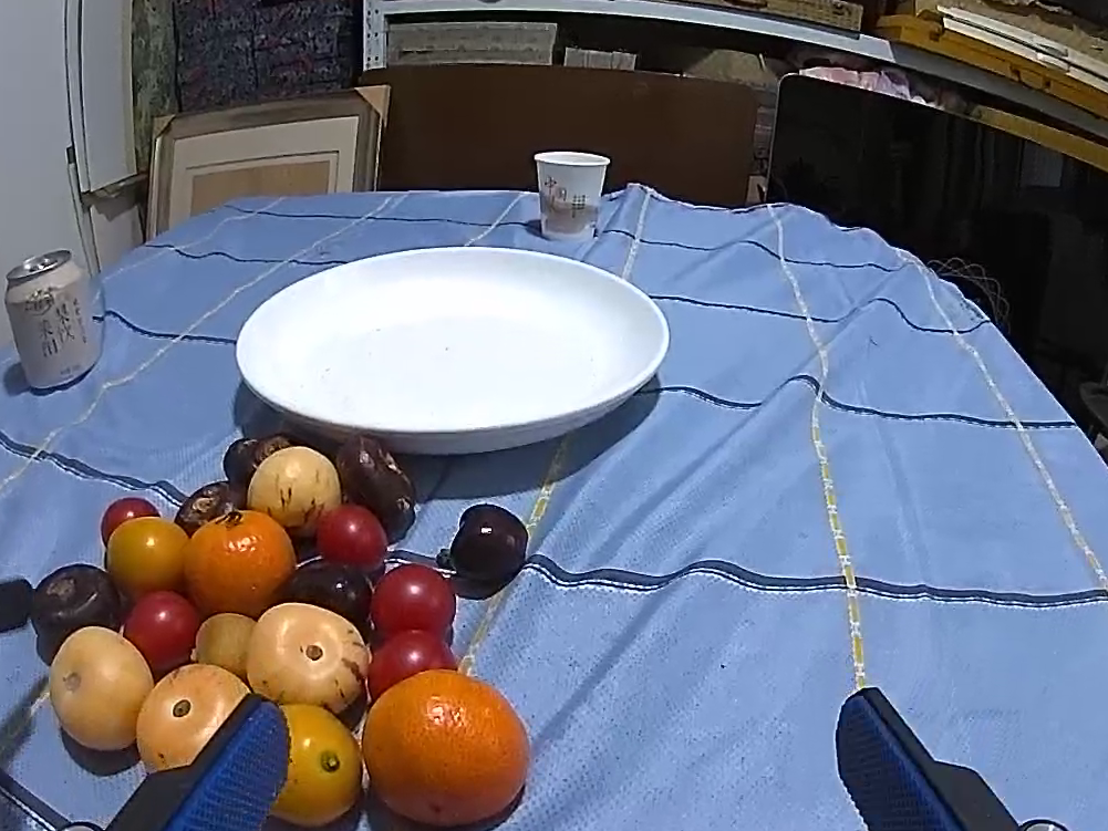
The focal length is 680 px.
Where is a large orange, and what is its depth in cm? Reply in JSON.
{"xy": [445, 748], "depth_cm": 16.9}
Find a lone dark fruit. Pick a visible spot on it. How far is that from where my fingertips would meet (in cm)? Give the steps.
Where the fingertips would meet: pixel (572, 694), depth ≈ 12.9 cm
Lone dark fruit: pixel (487, 541), depth ≈ 26.2 cm
Ahead = object depth − fingertip depth = 26.2 − 12.9 = 13.3 cm
Right of the fingertips ≈ -3.2 cm
Down from the fingertips ≈ -2.3 cm
Total distance = √(ahead² + right² + down²) = √(13.3² + (-3.2)² + (-2.3)²) = 13.9 cm
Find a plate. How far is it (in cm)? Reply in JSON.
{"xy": [451, 343], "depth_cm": 42.4}
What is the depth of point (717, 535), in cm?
29.8
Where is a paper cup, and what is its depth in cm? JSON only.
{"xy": [571, 194], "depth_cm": 60.6}
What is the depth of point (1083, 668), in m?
0.233
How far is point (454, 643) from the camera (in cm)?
24.6
